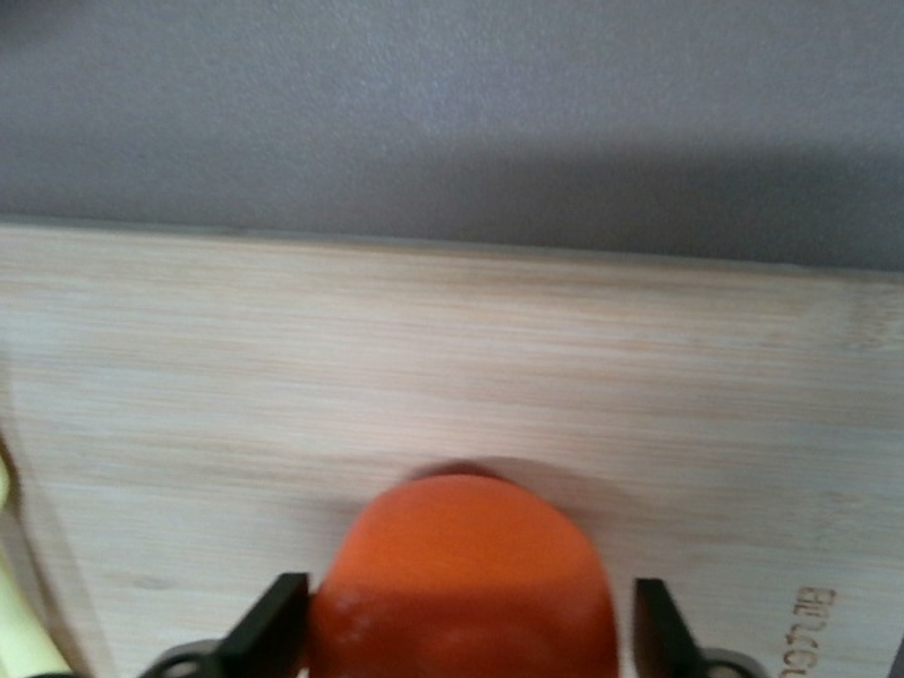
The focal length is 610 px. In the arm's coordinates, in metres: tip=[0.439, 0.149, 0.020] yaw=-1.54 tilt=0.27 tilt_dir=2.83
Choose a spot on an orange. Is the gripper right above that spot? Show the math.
Orange: pixel (463, 617)
Spot straight below the gripper: (479, 584)
Offset right in the image ≈ 0.005 m (as if seen from straight overhead; perspective puts the point's pixel left of the landing spot)
Offset up in the image ≈ 0.028 m (as if seen from straight overhead; perspective puts the point's pixel below the landing spot)
Image right, in the arm's axes = (cos(yaw), sin(yaw)) = (cos(-1.54), sin(-1.54)) = (0.031, -1.000)
Image up, in the arm's axes = (-sin(yaw), cos(yaw)) = (1.000, 0.031)
Move = offset right × image right + offset up × image up = 0.005 × (0.031, -1.000) + 0.028 × (1.000, 0.031) = (0.028, -0.004) m
New position = tip + move = (0.439, 0.149) + (0.028, -0.004) = (0.467, 0.145) m
Distance to move = √(0.028² + (-0.004)²) = 0.028 m
Lined up (within 0.02 m)? 0.028 ≥ 0.02, so no
